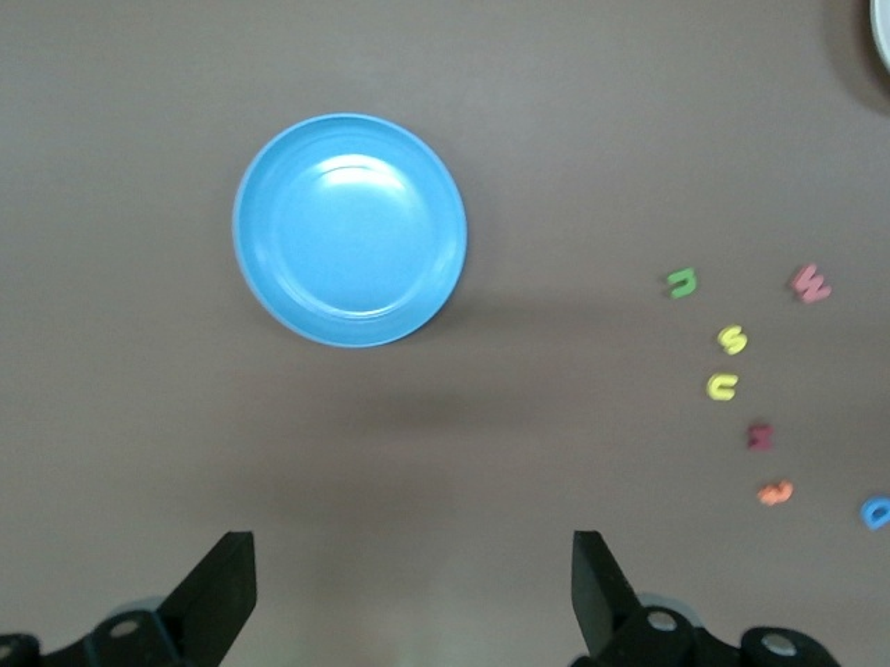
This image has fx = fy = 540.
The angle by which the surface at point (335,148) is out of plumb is 76 deg.
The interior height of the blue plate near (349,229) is 0.8 in.
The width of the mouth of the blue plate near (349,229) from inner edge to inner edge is 7.3 in.
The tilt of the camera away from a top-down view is 14 deg.
